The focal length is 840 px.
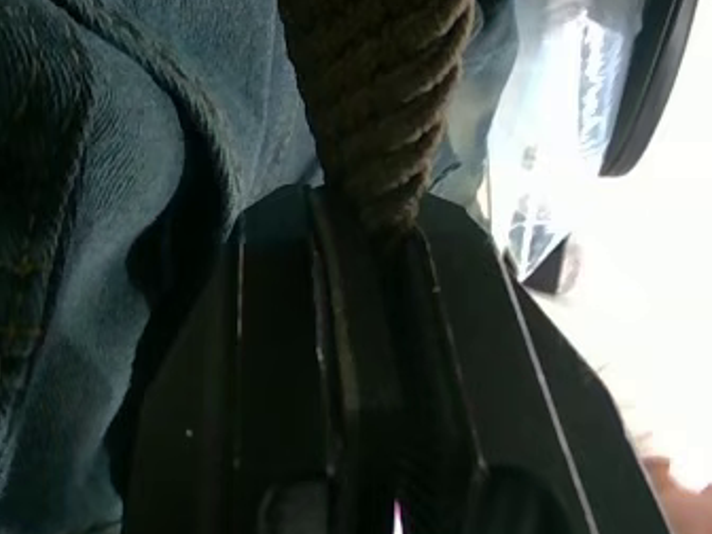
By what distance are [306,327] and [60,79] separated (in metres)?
0.05

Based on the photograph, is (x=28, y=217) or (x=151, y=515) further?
(x=28, y=217)

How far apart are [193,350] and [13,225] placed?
0.124 ft

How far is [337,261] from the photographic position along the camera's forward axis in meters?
0.07

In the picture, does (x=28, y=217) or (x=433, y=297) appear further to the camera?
(x=28, y=217)

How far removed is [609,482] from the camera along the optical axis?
62 mm

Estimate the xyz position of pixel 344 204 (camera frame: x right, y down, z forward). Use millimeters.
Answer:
(-1, -6, 82)

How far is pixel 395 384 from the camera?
0.217 ft

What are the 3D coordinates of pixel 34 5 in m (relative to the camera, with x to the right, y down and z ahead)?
(-0.039, -0.031, 0.095)

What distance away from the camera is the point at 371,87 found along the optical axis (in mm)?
73

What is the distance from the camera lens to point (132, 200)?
106 millimetres

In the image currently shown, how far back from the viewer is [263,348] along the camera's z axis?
0.213 feet

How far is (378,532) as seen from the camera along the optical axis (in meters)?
0.07

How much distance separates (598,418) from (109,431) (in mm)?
75

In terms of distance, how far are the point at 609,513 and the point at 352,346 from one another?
0.02m

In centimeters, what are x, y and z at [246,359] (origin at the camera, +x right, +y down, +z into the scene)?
(-0.8, 0.7, 6.4)

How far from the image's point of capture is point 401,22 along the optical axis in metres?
0.07

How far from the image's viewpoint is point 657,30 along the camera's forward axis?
0.54m

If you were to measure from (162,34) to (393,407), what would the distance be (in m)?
0.08

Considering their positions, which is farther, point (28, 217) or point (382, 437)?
point (28, 217)
